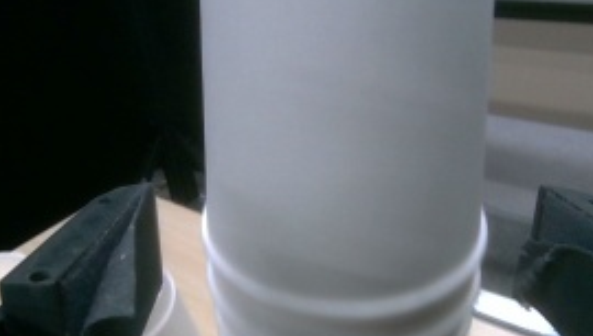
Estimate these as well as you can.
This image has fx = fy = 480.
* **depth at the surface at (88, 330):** 0.07 metres.
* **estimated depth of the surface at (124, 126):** 1.41 metres.
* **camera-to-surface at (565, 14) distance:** 1.30 metres.
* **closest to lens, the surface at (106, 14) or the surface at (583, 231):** The surface at (583, 231).
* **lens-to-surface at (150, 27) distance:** 1.34 metres.
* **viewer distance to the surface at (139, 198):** 0.09 metres.
